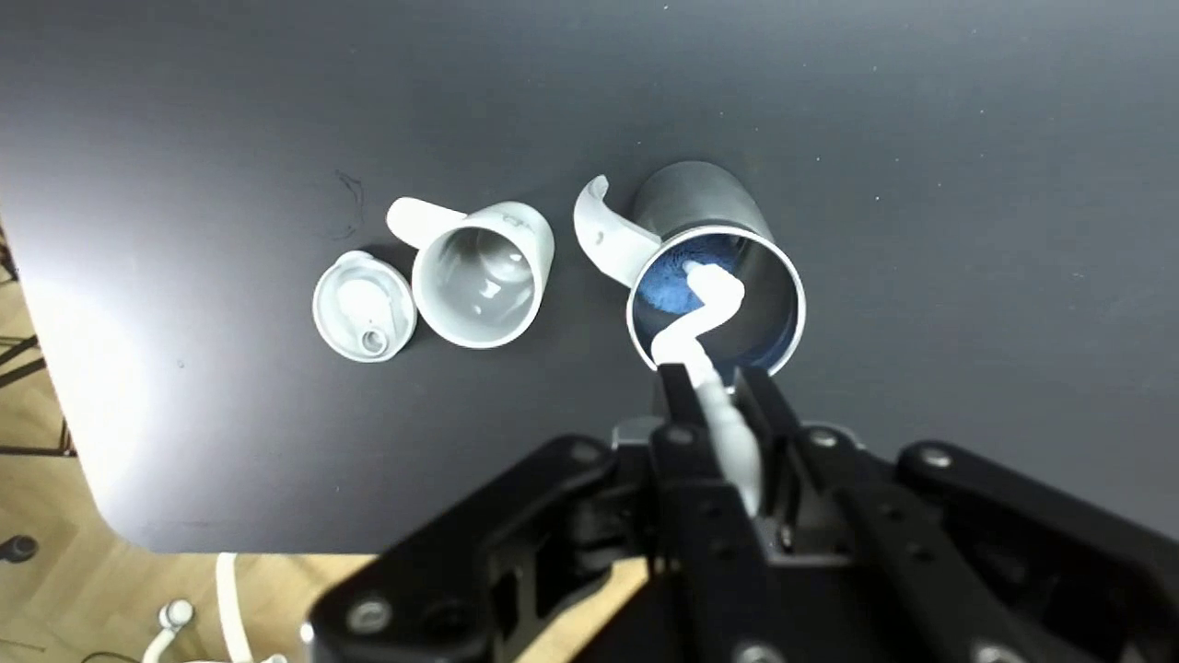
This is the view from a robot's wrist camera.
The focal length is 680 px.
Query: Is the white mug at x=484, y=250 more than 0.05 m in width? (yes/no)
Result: yes
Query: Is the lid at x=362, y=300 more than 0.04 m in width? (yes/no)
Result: yes
